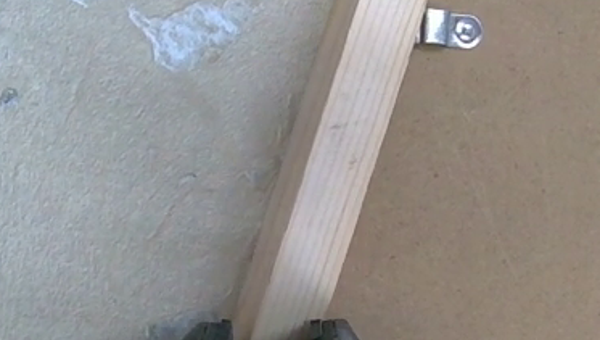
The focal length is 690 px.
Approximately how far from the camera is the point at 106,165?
152 millimetres

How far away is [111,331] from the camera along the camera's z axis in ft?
0.508

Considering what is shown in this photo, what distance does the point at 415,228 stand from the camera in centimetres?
17.3

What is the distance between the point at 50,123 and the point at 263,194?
4.9 centimetres

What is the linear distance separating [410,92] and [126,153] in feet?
0.223

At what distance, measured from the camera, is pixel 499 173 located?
0.178 meters

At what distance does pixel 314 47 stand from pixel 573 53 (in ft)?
0.227

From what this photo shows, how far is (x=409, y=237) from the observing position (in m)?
0.173

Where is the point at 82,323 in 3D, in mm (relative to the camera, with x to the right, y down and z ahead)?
(-49, 34, 153)

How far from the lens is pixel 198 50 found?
155mm

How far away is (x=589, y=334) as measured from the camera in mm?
193

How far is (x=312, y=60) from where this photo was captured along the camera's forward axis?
162mm

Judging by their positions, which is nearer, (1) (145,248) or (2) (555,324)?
(1) (145,248)

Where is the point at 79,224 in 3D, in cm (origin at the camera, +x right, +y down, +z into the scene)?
(-4.8, 1.2, 15.2)

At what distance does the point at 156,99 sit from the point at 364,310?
0.234 feet

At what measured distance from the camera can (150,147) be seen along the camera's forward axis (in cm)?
15.4

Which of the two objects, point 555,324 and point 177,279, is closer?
point 177,279

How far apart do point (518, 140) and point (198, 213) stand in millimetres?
84

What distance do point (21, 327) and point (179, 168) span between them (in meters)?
0.049

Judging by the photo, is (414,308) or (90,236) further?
(414,308)

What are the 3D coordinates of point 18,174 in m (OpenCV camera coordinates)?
(-0.060, 0.001, 0.148)
